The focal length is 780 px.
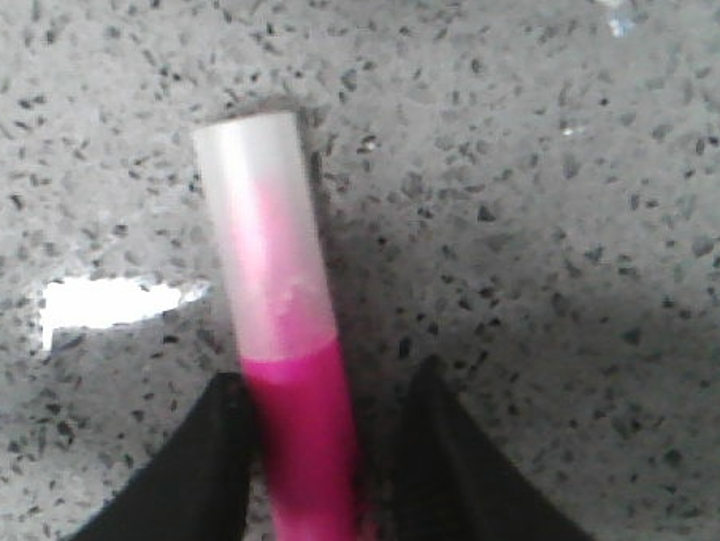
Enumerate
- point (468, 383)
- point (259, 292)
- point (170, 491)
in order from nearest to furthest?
point (170, 491) → point (259, 292) → point (468, 383)

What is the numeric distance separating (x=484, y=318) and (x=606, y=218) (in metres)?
0.023

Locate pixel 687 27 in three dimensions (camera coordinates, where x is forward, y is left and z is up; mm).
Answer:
(112, -47, 35)

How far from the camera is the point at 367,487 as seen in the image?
0.117 meters

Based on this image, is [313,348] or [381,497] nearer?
[313,348]

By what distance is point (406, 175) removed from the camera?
0.385ft

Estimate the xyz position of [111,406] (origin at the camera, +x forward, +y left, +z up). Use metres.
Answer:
(0.126, 0.039, -0.022)

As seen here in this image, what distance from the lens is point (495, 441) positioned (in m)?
0.124

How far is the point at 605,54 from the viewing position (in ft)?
0.371

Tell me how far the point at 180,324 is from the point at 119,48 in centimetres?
4.3

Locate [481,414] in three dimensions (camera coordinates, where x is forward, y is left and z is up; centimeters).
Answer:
(12.4, -1.9, -2.2)

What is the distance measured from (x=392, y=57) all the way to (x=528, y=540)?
0.225ft

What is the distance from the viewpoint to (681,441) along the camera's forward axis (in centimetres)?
12.4

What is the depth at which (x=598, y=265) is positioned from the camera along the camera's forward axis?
0.390 ft

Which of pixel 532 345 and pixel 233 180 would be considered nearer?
pixel 233 180

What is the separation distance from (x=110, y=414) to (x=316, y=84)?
6.1 centimetres

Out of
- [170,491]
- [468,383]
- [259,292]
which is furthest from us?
[468,383]

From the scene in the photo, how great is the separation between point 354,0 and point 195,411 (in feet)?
0.204

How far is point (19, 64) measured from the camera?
0.116 metres

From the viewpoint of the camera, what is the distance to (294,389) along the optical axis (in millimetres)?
105

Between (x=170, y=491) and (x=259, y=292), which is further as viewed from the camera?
(x=259, y=292)

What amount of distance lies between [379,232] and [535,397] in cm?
3.5

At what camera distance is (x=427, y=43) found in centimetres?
11.4
